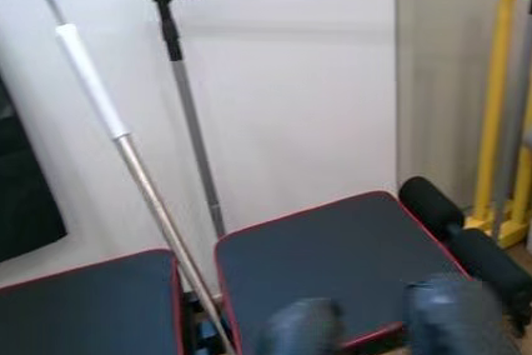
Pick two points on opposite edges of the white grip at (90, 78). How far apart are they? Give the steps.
Real size ≈ 13.3 cm
Opposite edges: (63, 25), (120, 136)
Size in pixels = sqrt((120 - 63)^2 + (136 - 25)^2) = 125 px
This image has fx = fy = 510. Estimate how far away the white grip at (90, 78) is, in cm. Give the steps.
Depth = focal length * real size / size in pixels = 510 * 13.3 / 125 = 54.3 cm
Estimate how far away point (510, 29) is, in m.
1.105
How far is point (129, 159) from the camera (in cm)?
59.2
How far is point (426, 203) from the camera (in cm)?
74.7
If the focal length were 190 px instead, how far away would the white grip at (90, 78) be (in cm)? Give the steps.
Depth = focal length * real size / size in pixels = 190 * 13.3 / 125 = 20.2 cm
